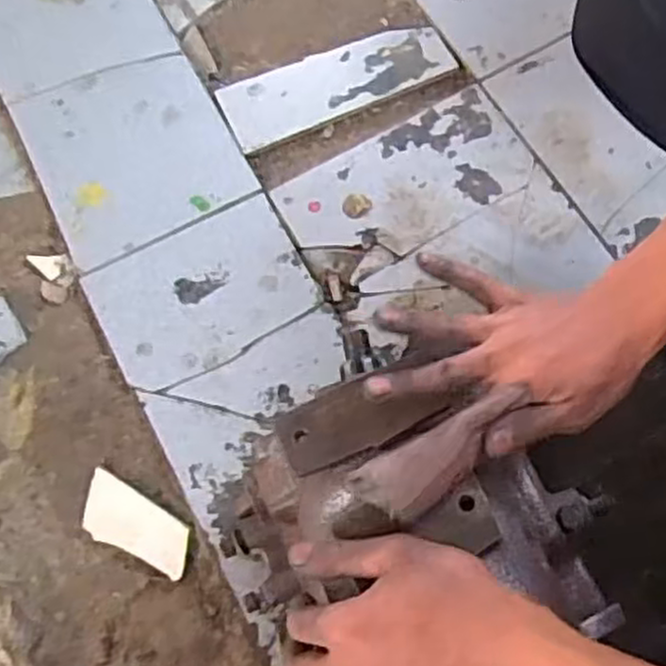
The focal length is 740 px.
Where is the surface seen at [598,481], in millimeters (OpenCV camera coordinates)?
(229, 127, 605)

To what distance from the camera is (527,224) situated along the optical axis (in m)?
0.701

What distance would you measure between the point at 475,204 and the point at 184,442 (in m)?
0.347

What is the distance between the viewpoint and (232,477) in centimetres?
66.3

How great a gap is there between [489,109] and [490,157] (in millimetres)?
58

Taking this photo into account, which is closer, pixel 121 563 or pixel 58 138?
pixel 121 563

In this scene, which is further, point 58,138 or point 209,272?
point 58,138

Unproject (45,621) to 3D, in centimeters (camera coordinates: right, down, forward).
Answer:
(-22.4, 23.3, 65.2)

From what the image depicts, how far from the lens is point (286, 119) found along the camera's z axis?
2.585 feet

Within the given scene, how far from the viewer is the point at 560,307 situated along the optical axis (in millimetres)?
433

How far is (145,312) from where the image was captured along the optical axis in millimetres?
726

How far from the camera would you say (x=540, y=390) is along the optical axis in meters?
0.415

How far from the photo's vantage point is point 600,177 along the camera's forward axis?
70.2 centimetres

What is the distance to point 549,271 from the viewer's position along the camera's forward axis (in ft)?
2.246

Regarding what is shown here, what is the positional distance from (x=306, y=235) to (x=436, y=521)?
393mm

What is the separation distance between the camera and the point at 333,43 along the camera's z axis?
822mm

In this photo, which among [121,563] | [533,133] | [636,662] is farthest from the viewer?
[533,133]

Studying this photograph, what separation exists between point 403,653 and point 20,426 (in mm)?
484

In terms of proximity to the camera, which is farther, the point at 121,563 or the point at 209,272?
the point at 209,272

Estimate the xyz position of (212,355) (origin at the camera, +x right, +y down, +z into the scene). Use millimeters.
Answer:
(-102, 20, 705)

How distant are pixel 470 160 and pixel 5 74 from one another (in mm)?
504

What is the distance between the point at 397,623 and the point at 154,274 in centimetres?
47.1

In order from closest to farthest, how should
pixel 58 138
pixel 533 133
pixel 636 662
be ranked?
pixel 636 662 < pixel 533 133 < pixel 58 138
